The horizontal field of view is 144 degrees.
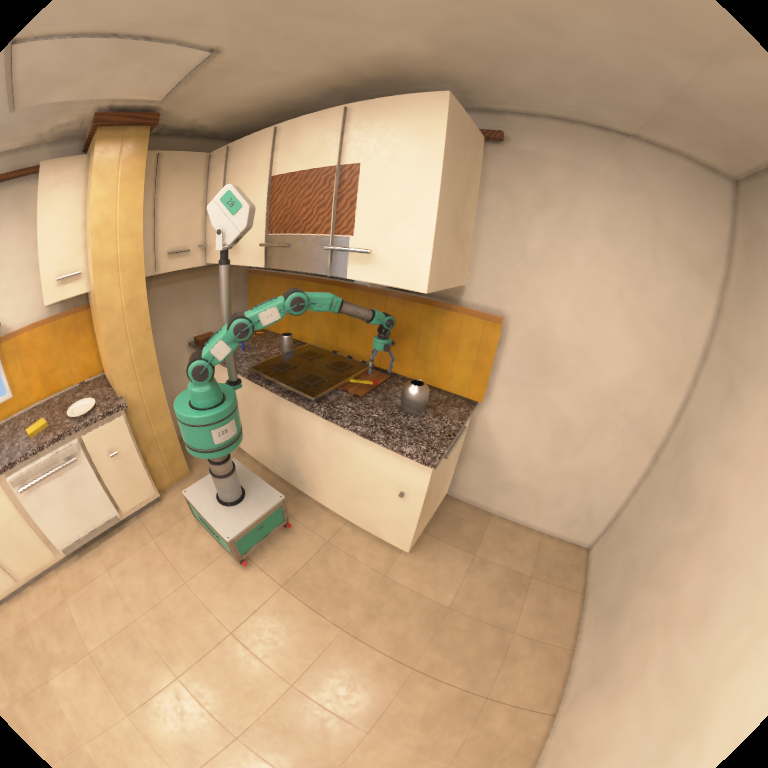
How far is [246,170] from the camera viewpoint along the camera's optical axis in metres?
1.423

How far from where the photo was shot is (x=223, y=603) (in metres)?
1.284

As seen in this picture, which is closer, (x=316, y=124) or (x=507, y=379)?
(x=316, y=124)

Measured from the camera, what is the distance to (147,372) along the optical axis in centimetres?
161.3

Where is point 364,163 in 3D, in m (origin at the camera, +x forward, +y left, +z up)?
(1.082, 0.084, 0.953)

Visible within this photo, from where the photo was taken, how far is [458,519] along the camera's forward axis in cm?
209.6

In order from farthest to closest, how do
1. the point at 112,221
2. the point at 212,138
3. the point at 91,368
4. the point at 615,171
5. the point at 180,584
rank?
1. the point at 212,138
2. the point at 91,368
3. the point at 180,584
4. the point at 112,221
5. the point at 615,171

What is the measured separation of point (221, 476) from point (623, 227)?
2563 mm

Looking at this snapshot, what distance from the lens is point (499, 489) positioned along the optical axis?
205.1 cm

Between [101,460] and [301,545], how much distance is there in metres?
1.455

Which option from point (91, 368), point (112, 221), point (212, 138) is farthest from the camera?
point (212, 138)

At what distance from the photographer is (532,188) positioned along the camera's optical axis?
1.268 metres

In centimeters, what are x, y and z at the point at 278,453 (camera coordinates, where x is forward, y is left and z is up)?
(210.3, 77.0, -50.7)

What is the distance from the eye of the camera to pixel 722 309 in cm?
85.3

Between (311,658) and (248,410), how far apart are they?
1717 mm

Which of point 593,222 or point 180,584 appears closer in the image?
point 593,222

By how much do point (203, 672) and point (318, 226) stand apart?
7.818 ft

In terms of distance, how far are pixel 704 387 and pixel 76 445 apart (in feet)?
11.537

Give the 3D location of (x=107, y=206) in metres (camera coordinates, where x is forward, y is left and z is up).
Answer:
(0.994, 1.545, 0.992)

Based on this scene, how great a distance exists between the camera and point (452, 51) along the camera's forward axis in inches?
26.57

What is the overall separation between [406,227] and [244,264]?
1.143 metres

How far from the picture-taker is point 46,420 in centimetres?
107.4
